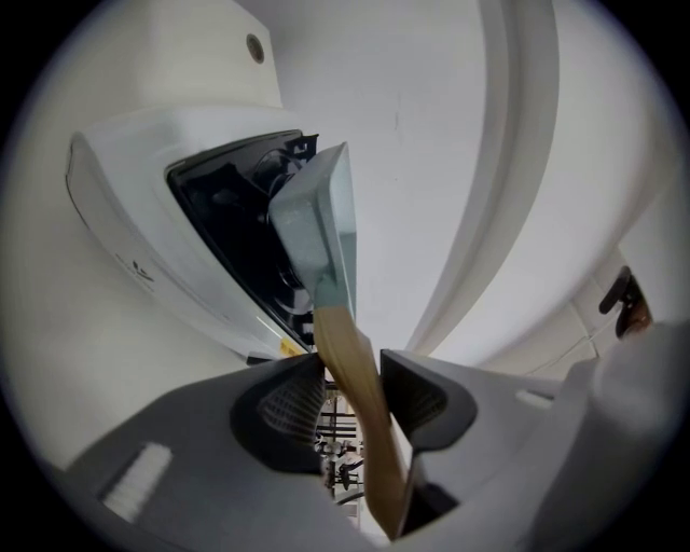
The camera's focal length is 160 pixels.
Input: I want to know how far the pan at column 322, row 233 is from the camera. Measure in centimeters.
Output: Around 7.9cm
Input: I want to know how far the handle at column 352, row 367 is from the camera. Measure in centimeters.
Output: Around 7.5cm
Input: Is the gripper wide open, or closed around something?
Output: Closed around a handle
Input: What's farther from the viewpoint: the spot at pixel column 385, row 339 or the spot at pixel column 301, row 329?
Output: The spot at pixel column 385, row 339
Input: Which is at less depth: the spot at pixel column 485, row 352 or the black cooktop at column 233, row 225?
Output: The black cooktop at column 233, row 225
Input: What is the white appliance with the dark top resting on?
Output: A white surface
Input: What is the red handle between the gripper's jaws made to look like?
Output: It isn't red; it's tan, like wood
